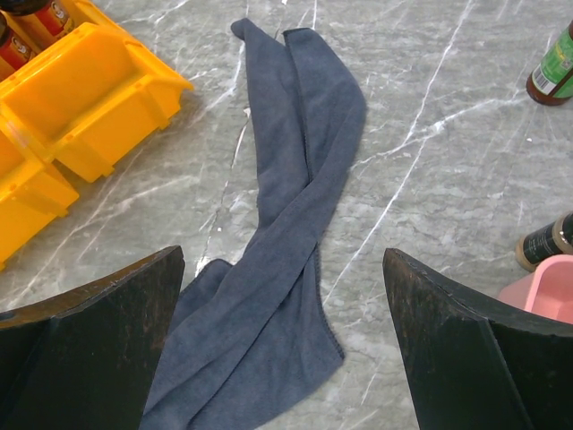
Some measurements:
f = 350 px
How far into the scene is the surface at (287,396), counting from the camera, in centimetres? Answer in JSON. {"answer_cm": 32.0}
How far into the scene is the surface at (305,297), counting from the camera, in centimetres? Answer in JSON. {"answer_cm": 34.7}
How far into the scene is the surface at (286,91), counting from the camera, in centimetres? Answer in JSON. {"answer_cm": 43.3}
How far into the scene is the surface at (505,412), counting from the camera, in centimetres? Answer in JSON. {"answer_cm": 6.6}
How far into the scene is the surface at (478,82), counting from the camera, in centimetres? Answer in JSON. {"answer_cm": 43.4}
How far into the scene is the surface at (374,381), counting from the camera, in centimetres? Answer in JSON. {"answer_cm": 32.7}
